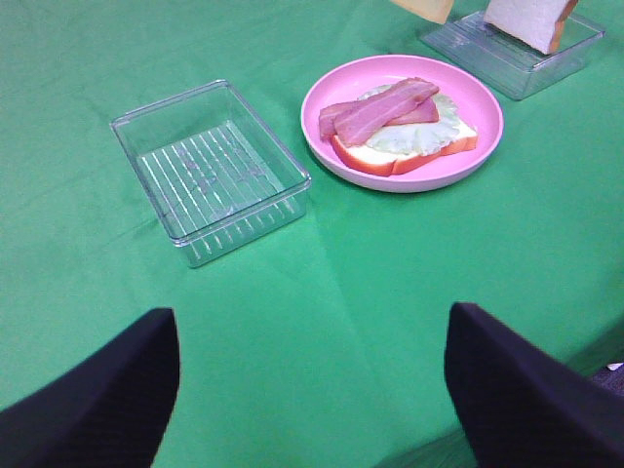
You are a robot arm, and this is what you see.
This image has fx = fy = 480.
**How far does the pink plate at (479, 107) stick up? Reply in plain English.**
I'd say 30 mm.

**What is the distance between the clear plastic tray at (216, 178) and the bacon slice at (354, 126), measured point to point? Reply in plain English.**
approx 154 mm

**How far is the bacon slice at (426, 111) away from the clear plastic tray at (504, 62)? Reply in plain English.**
roughly 130 mm

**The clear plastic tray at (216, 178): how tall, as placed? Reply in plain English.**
Its top is 50 mm up.

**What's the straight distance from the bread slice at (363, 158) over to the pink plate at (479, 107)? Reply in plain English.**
approx 153 mm

